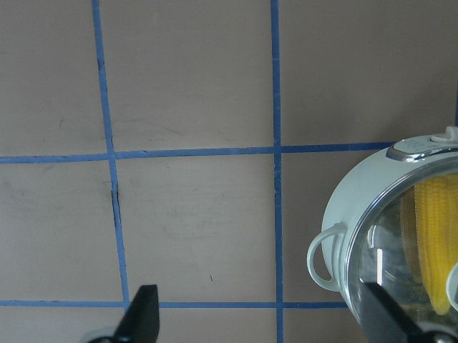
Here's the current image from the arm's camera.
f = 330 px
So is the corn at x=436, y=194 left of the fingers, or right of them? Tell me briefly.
Right.
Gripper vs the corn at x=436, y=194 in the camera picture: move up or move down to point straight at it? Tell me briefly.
The gripper should go up.
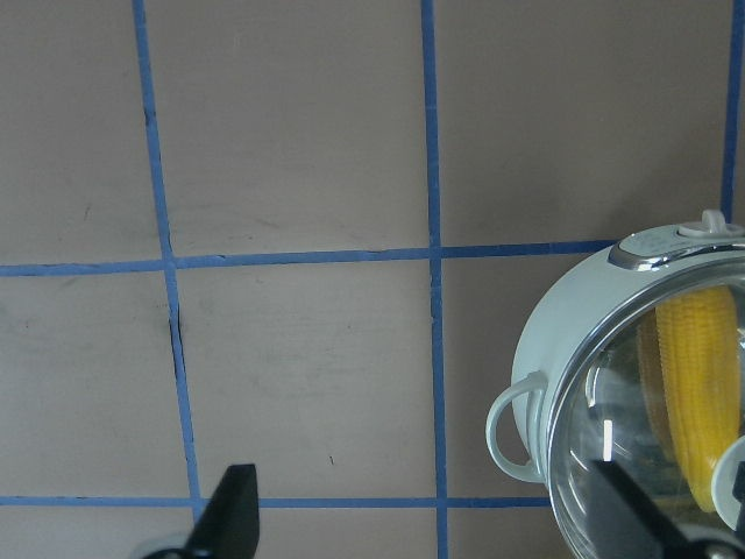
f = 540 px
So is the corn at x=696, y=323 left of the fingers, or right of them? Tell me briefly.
Right.
